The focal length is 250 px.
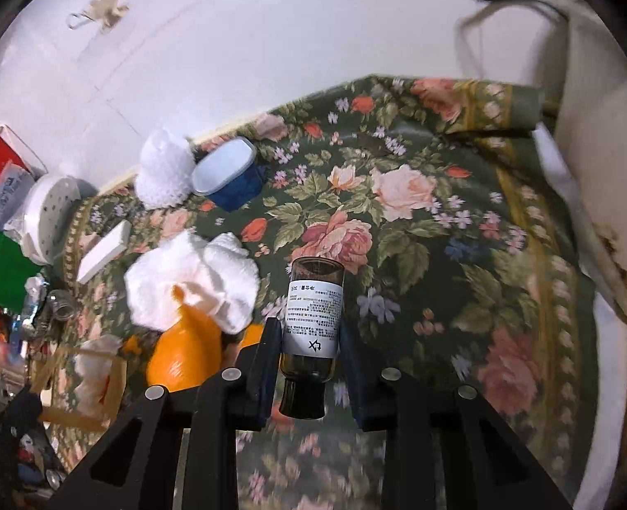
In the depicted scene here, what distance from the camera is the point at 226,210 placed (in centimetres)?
24.0

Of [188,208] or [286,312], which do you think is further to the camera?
[188,208]

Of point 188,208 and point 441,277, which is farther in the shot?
point 188,208

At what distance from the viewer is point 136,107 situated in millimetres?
225

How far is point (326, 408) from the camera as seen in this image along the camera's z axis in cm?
13.2

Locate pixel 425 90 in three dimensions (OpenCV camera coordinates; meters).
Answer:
(0.092, -0.134, 0.159)

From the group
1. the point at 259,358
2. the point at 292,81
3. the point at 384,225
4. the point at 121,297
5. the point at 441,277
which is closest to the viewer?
the point at 259,358

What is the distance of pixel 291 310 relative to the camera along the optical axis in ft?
0.353

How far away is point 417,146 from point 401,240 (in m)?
0.103

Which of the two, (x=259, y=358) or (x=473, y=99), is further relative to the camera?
(x=473, y=99)

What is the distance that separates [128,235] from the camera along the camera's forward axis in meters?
0.303

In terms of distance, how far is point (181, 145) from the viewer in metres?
0.236

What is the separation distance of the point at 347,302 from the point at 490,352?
0.099 meters

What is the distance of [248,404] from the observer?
65 mm

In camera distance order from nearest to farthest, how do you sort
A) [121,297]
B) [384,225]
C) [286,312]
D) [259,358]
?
[259,358], [286,312], [384,225], [121,297]

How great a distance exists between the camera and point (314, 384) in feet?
0.330

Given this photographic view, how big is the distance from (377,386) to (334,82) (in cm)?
25.0

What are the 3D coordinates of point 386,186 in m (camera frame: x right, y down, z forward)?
(0.059, -0.056, 0.196)

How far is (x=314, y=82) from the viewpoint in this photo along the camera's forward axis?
0.208 m

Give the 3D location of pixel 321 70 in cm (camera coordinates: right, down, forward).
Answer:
(0.8, -17.6, 19.6)

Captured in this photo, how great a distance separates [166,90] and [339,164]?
220mm

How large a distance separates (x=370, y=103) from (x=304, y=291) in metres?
0.200

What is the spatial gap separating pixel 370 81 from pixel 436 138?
8.2cm
